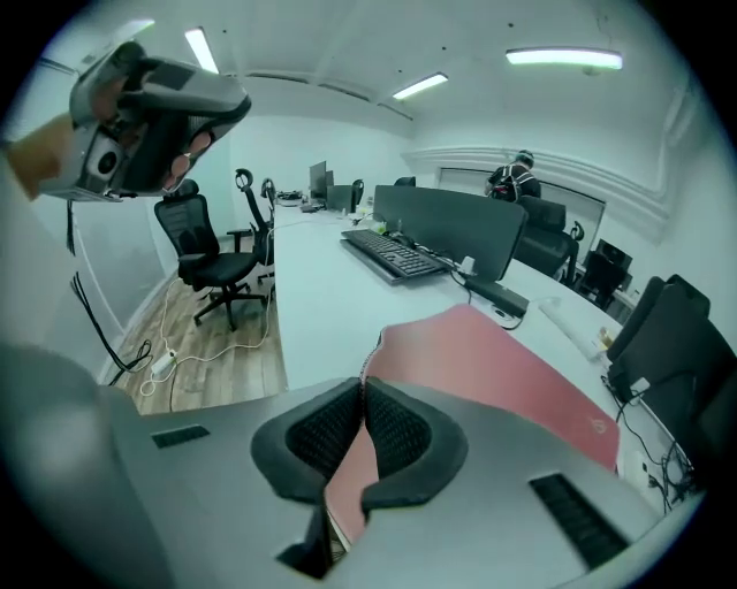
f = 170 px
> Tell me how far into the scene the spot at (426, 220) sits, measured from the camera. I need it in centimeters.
around 66.0 centimeters
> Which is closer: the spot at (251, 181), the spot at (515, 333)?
the spot at (515, 333)
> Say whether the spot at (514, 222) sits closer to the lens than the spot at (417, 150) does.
yep
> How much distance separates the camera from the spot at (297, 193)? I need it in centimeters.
around 194.8 centimeters
